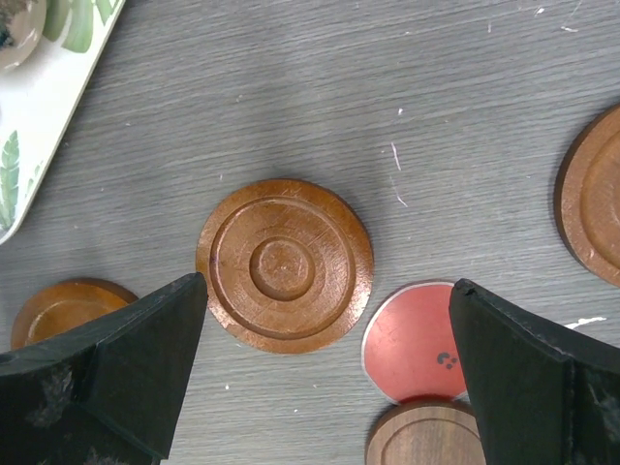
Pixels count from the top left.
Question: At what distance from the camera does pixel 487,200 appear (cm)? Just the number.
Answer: 23.5

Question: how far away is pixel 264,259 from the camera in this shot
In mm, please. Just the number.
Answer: 258

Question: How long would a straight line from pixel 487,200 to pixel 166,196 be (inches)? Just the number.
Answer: 7.7

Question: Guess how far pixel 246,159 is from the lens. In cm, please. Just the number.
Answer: 25.4

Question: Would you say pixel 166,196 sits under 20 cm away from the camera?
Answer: No

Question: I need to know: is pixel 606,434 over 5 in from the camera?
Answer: No

